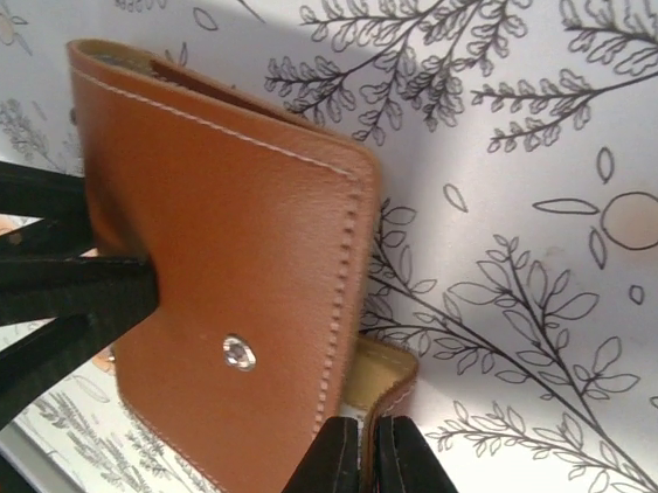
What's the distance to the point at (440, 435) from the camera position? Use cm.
10.6
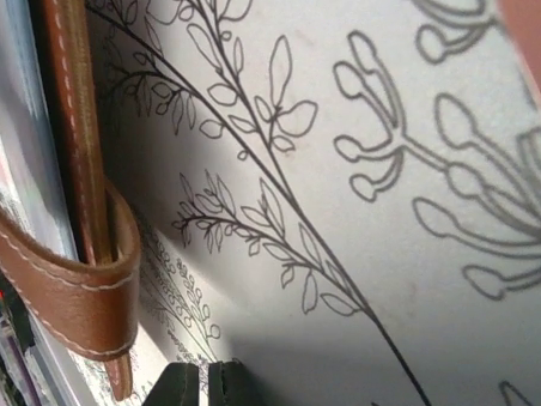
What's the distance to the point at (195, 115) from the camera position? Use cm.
7.3
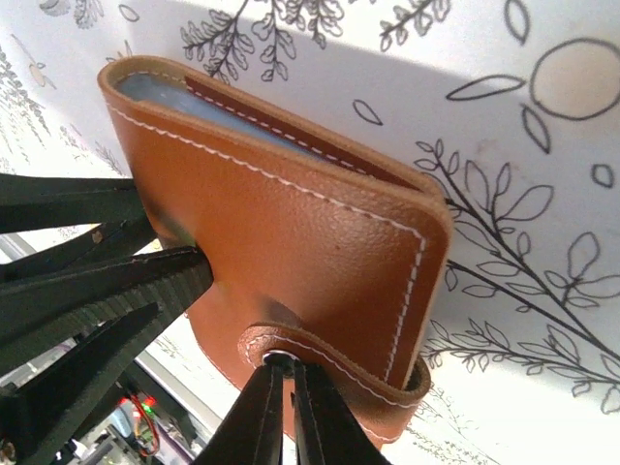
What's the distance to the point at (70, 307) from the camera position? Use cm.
8.2
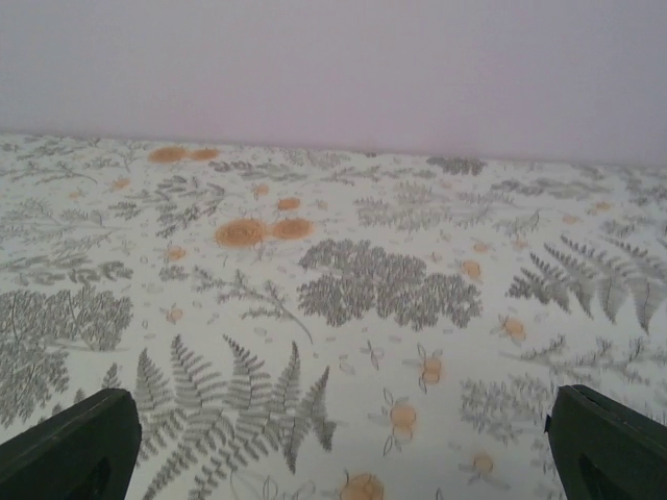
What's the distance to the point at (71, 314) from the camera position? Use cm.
29.0
